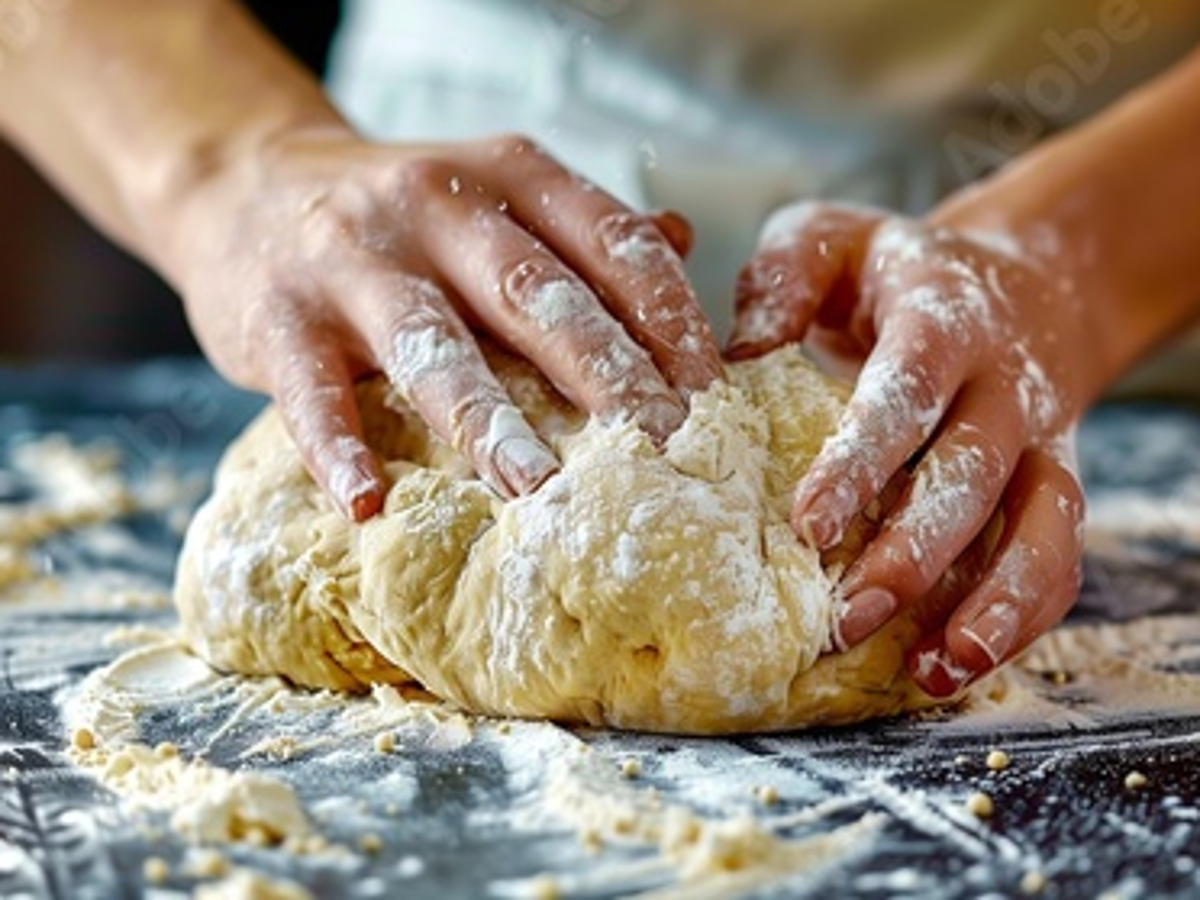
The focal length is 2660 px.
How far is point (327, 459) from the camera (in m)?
0.826
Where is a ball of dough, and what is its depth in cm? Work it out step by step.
Location: (556, 569)
Endpoints: (182, 562), (911, 627)
Apparent size = sqrt((911 - 182)^2 + (627 - 562)^2) = 732 px
Physical size ≈ 22.0 cm
Distance = focal length * physical size / apparent size = 2660 * 22.0 / 732 = 79.9 cm
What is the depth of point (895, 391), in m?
0.815
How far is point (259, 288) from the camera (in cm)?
87.5
